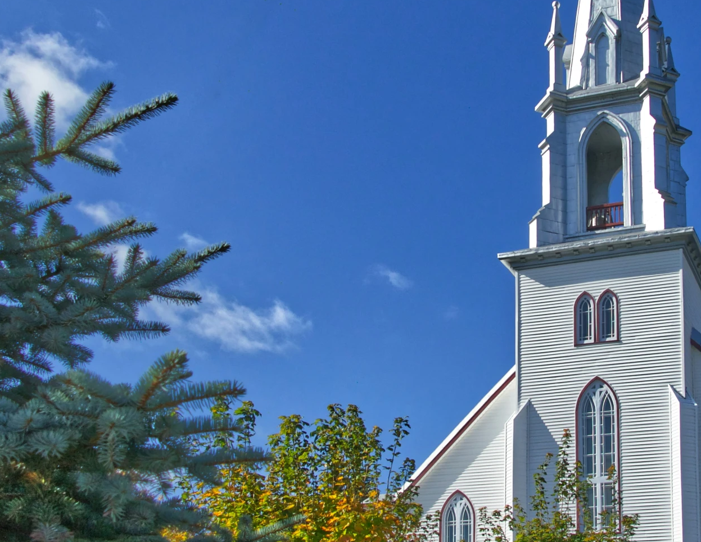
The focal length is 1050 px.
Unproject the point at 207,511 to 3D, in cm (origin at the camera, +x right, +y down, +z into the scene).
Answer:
(-98, 166, 752)

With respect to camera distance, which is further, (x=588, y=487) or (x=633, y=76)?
(x=633, y=76)

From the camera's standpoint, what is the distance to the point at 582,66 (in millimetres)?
30386

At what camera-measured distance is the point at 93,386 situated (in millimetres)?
6199

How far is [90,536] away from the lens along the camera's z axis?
676 centimetres

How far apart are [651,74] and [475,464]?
38.9 ft

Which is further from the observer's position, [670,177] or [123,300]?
[670,177]

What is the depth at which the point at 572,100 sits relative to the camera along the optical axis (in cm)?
2976

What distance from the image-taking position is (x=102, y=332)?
777cm

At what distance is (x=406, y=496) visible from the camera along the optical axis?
1727 cm

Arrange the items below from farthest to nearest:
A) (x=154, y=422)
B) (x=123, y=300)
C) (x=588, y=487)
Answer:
(x=588, y=487) > (x=123, y=300) > (x=154, y=422)

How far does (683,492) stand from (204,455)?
20.0 metres

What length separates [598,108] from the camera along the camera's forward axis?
29535 mm

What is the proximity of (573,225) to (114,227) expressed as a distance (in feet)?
72.5

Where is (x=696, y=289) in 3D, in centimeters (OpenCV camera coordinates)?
(951, 53, 2826)

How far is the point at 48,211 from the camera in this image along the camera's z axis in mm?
8168

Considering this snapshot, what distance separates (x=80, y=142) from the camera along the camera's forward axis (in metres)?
7.89

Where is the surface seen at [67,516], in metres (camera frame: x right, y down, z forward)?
(-1.70, 1.48, 6.65)

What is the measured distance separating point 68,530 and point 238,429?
3.83ft

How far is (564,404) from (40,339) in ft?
69.5

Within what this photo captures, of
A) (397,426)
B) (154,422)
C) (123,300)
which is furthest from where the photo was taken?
(397,426)

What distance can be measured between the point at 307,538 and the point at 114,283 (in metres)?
7.74

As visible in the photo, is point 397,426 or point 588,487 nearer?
point 397,426
